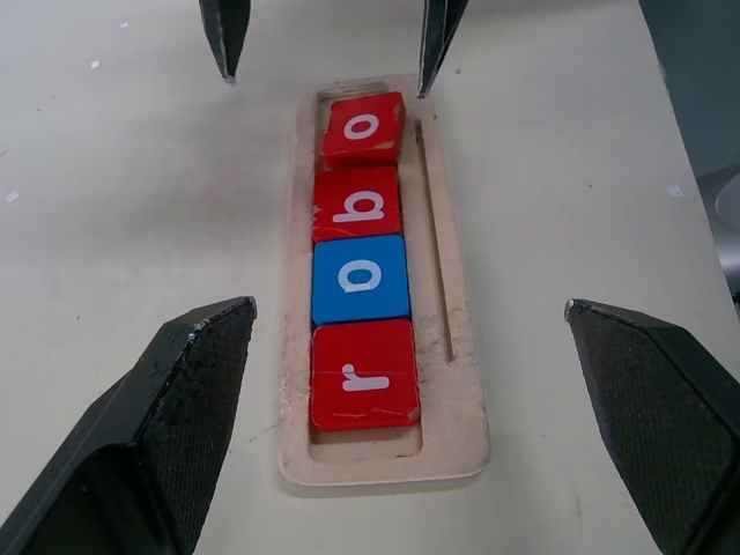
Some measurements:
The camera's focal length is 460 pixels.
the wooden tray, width 0.061 meters
